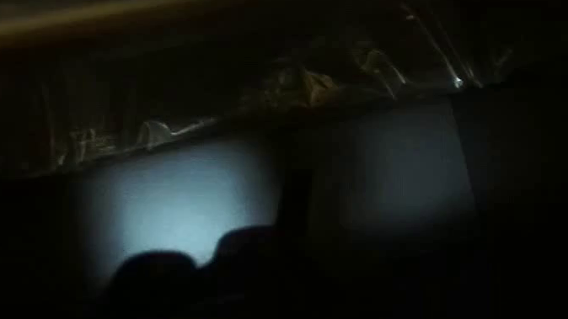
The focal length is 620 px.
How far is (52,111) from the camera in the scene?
470mm

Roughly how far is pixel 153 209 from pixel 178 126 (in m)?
0.071

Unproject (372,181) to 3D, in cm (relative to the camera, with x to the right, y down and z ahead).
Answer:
(7.6, 1.9, 52.6)

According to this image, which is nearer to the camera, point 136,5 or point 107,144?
point 136,5

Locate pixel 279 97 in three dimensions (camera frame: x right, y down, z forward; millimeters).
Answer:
(-3, -51, 500)

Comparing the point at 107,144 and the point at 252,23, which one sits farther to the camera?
the point at 107,144

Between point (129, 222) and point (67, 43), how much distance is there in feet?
1.472

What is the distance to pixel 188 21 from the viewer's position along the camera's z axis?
0.076 meters

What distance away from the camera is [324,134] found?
0.522 m

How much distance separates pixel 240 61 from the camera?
19.28 inches

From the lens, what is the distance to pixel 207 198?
51.6 cm

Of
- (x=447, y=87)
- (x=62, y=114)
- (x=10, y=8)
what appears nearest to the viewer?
(x=10, y=8)

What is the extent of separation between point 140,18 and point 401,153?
47.1 centimetres

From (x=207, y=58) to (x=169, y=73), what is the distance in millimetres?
31

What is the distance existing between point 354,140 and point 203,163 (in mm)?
127

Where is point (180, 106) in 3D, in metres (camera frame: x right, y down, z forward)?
(-0.079, -0.042, 0.489)

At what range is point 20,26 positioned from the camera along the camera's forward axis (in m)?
0.070

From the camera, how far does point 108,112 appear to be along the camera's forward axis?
0.481m

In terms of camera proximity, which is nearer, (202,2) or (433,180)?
(202,2)

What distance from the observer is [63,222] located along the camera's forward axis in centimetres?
49.5

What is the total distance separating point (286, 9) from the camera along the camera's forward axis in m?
0.080

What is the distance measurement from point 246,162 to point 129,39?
439 millimetres

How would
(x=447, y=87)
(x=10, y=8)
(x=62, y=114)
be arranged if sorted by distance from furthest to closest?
(x=447, y=87) → (x=62, y=114) → (x=10, y=8)
